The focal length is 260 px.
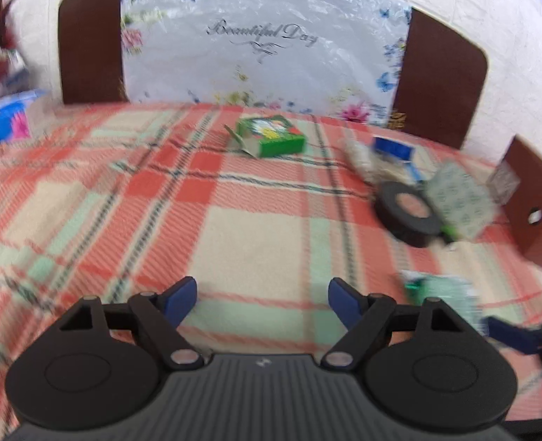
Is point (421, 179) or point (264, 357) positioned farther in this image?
point (421, 179)

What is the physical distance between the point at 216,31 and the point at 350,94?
8.76 inches

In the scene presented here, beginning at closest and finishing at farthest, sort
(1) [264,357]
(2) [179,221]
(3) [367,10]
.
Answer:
(1) [264,357], (2) [179,221], (3) [367,10]

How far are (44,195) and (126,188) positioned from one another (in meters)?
0.084

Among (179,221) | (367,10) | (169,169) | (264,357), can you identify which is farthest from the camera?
(367,10)

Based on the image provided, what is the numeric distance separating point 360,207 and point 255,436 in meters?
0.204

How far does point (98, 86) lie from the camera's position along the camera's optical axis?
1.097 ft

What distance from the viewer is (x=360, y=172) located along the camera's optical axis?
23.8 centimetres

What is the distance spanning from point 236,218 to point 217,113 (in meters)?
0.199

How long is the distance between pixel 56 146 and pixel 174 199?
0.652 ft

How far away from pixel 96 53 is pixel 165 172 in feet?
1.024

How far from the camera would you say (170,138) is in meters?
0.256

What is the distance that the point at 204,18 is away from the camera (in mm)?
281

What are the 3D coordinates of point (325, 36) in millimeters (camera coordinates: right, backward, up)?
(81, -304, 264)

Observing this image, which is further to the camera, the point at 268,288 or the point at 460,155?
the point at 460,155

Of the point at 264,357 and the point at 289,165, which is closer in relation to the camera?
the point at 264,357

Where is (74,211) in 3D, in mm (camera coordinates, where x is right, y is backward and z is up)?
(-155, -164, 7)

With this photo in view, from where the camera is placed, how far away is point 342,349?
64 millimetres

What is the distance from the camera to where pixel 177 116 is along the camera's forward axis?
305mm

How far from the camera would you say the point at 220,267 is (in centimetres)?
15.4

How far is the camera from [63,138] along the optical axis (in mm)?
242

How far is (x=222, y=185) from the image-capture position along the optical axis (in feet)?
0.694

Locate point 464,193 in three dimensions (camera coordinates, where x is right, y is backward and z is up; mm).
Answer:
(176, -189, 24)
